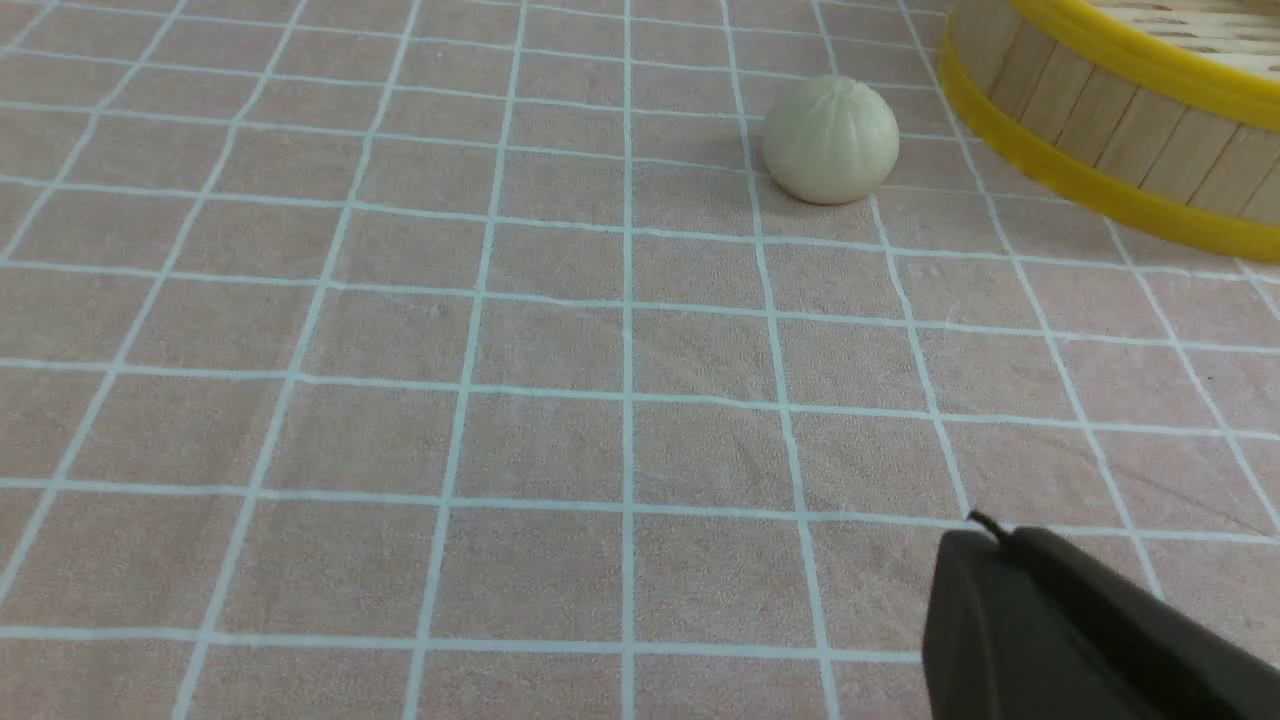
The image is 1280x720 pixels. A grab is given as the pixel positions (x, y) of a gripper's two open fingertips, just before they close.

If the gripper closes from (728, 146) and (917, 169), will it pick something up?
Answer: Yes

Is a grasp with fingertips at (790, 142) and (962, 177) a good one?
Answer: No

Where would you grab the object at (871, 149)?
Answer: [[729, 154], [917, 173]]

